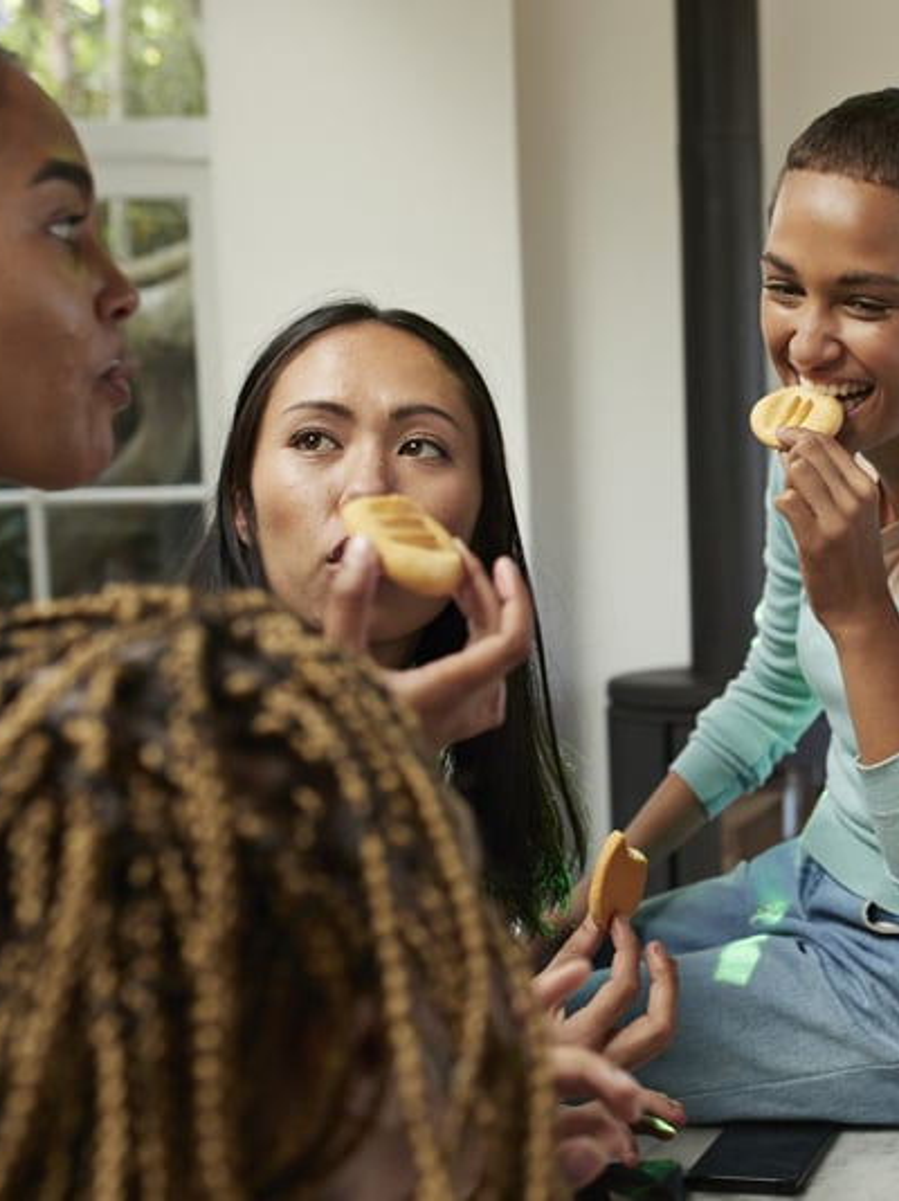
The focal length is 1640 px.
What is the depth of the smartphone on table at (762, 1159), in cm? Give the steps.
Opposite edges: (685, 1184), (839, 1131)
Real span ≈ 12.4 cm
Span in pixels = sqrt((839 - 685)^2 + (1184 - 1131)^2) = 163 px
Distance = focal length * real span / span in pixels = 1640 * 12.4 / 163 = 124.8 cm
